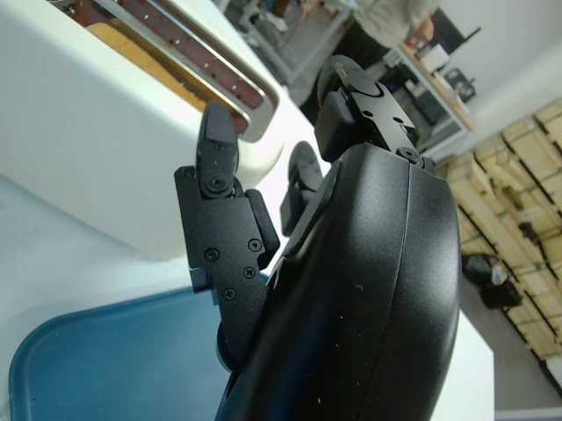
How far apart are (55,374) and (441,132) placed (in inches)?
125.63

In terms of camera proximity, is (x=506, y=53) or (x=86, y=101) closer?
(x=86, y=101)

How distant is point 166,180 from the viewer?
0.527 ft

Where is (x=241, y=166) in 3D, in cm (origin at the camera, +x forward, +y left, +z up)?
(14.9, 1.8, 2.3)

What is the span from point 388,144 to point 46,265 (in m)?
0.24

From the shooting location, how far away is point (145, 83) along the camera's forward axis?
13.0cm

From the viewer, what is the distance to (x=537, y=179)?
7.172 ft

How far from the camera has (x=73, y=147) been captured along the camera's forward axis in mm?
155

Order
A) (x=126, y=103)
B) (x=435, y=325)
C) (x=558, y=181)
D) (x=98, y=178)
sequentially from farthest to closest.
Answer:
(x=558, y=181)
(x=98, y=178)
(x=126, y=103)
(x=435, y=325)

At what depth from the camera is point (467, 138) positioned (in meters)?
2.61

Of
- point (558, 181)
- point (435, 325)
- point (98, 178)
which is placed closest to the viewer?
point (435, 325)

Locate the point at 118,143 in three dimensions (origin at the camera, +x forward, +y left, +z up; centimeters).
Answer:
(14.7, 8.6, 3.5)

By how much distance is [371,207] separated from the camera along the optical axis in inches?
2.55

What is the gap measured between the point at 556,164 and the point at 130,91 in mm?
3093

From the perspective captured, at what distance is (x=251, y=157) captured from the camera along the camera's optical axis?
0.15 meters

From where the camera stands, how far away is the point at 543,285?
7.192 feet

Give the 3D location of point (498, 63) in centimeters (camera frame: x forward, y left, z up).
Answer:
(239.4, -208.1, 133.2)

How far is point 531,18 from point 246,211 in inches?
135.59

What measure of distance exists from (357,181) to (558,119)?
9.907ft

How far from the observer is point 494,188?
228.8 cm

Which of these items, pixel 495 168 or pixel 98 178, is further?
pixel 495 168

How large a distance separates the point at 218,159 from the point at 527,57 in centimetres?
339.9

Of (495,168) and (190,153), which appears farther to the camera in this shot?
(495,168)
